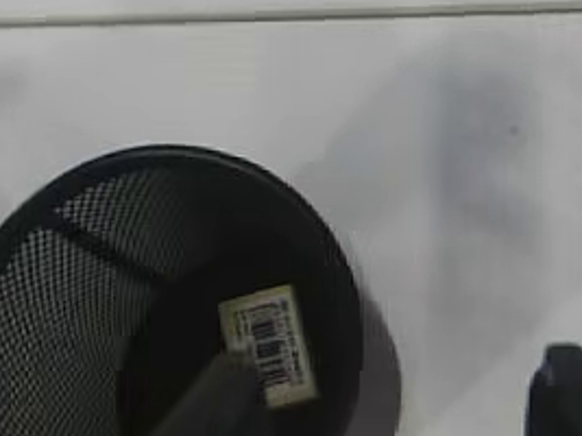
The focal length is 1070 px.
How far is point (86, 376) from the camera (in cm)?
27.6
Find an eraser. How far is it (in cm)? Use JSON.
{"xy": [269, 338], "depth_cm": 29.6}
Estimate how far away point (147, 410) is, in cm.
29.8
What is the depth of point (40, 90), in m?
0.339
